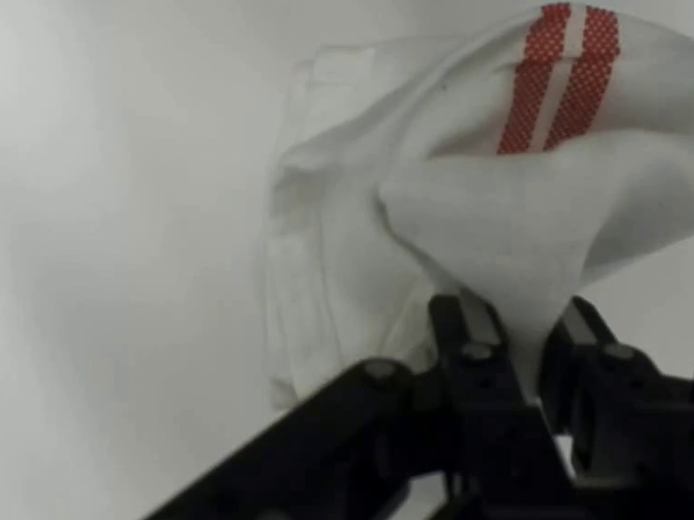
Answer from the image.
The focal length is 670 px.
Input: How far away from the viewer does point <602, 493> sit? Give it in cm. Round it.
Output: 9 cm
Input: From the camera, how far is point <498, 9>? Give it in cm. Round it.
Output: 27 cm
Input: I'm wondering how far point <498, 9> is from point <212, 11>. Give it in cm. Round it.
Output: 11 cm
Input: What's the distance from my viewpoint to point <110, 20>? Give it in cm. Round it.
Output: 22 cm
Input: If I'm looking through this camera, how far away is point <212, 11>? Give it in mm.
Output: 232 mm
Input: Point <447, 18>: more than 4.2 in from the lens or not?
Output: yes
